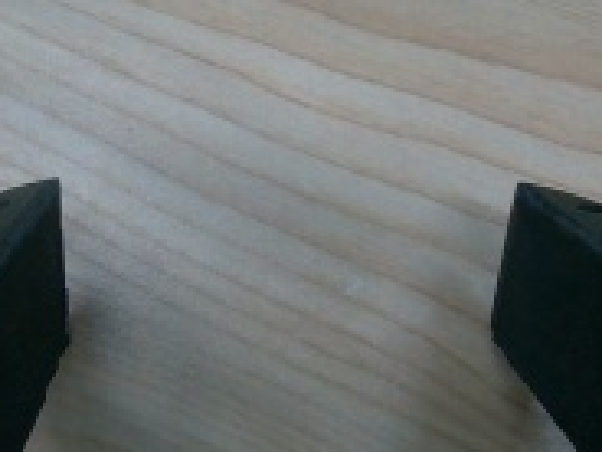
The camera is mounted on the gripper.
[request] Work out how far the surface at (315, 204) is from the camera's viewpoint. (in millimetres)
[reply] 119 mm
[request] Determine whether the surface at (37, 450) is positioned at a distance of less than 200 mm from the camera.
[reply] yes
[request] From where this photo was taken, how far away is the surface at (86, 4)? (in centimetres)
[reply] 13.4 cm
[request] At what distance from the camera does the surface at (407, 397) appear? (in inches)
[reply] 4.2 in
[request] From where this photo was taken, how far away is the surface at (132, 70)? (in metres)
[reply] 0.127 m
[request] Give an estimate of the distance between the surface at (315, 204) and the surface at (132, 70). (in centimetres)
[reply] 4.2 cm
